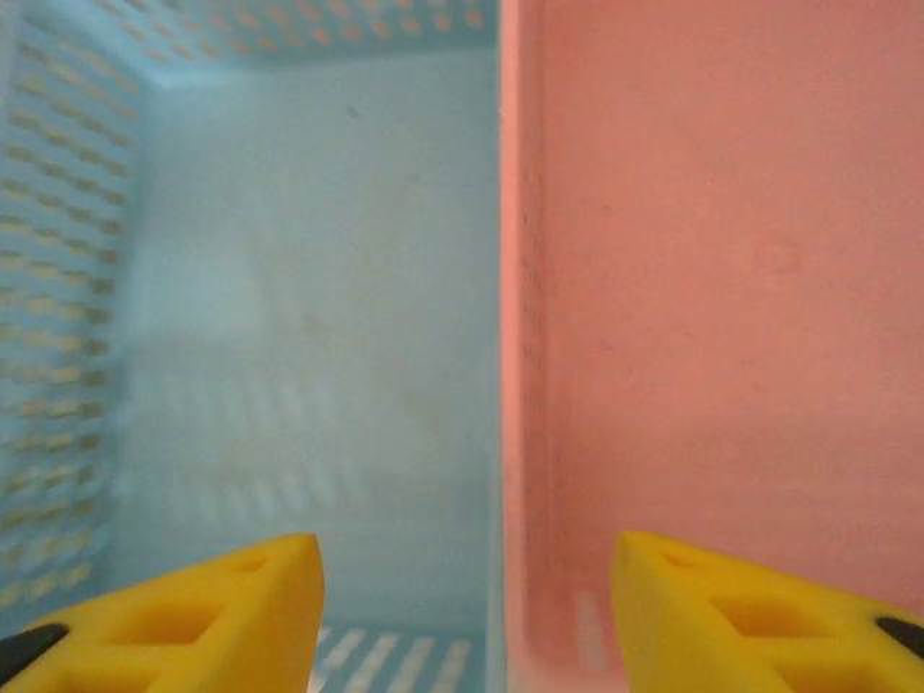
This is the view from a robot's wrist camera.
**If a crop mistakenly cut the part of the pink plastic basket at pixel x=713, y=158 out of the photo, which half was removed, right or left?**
right

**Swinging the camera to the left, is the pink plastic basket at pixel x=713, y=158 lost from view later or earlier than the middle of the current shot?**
earlier

